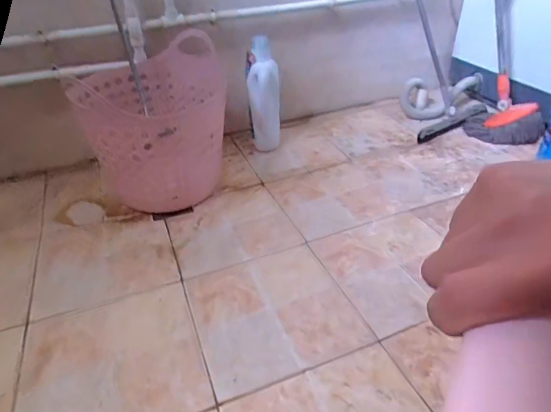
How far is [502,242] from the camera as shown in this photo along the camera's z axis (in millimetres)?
158

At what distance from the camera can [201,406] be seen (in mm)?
613

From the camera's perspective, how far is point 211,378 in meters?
0.656

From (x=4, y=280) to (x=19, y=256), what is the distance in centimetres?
7.7

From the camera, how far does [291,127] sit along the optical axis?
1.363 m

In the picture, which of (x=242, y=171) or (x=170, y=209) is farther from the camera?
(x=242, y=171)

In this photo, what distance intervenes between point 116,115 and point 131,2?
0.406m

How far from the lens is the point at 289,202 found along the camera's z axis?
1060 millimetres

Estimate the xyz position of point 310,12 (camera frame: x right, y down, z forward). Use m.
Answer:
(0.103, -0.568, 1.148)

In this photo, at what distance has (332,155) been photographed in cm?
125.8

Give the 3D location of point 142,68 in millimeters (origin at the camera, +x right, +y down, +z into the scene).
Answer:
(-377, -389, 1106)

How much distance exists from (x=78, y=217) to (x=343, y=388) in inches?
30.62

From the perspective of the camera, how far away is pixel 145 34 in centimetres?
108.1

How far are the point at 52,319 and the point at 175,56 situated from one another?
753 millimetres

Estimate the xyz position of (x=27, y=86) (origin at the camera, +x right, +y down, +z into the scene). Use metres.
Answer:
(-0.692, -0.335, 1.090)

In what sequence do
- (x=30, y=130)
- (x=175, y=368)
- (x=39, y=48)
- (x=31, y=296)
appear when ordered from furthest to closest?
1. (x=30, y=130)
2. (x=39, y=48)
3. (x=31, y=296)
4. (x=175, y=368)

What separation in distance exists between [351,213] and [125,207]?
1.920 feet

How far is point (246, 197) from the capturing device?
1083 millimetres

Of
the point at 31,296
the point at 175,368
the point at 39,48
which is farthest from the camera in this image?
the point at 39,48

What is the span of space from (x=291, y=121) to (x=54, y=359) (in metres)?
1.001

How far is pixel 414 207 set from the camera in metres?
1.020

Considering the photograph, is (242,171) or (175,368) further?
(242,171)

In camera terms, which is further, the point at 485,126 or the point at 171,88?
the point at 485,126
